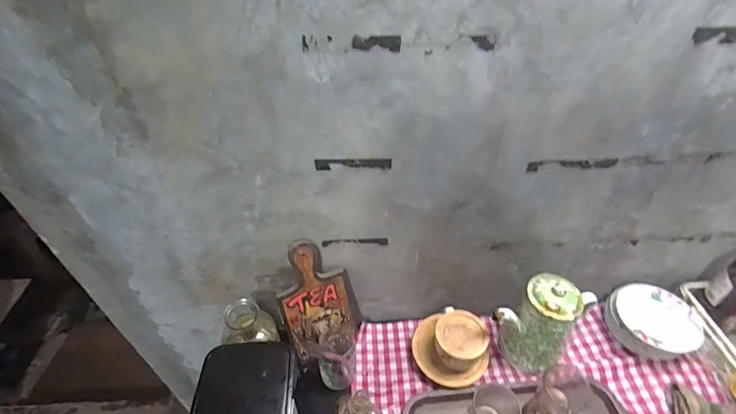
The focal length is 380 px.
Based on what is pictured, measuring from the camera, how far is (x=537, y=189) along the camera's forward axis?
2.199 ft

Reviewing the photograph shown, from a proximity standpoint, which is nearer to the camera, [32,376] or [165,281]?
[165,281]

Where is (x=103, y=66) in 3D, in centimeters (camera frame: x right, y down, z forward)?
(-34.6, -18.4, 50.1)

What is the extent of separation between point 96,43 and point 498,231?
27.35 inches

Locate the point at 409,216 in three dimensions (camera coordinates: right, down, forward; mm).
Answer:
(75, 17, 697)

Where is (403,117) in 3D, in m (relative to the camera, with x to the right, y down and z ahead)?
(0.051, -0.130, 0.556)

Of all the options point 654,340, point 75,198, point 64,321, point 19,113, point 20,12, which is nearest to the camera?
point 20,12

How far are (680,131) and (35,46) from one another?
91.0cm

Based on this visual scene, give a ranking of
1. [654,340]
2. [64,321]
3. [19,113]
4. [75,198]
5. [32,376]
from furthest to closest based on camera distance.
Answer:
[64,321]
[32,376]
[654,340]
[75,198]
[19,113]

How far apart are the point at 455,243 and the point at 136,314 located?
29.00 inches

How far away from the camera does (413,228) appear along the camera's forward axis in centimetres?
71.9

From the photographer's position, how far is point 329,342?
829 mm

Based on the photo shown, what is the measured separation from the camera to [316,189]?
0.65 metres

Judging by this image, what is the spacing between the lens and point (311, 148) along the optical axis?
1.939 feet

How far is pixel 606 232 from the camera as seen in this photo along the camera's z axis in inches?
29.79

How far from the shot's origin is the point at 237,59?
19.66 inches

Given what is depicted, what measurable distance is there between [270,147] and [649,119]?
0.58 meters

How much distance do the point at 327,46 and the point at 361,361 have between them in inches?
25.19

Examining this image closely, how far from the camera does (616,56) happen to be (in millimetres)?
515

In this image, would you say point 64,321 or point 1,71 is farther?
point 64,321

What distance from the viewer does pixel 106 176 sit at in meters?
0.62

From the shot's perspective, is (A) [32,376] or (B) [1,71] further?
(A) [32,376]

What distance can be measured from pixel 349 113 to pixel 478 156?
0.22 metres
